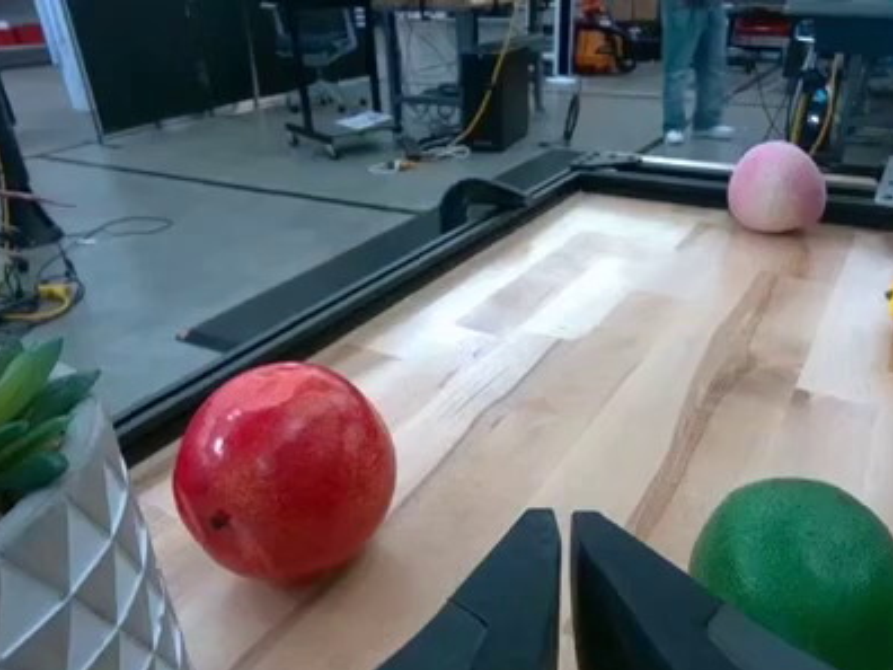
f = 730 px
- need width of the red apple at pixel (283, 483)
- approximately 79mm
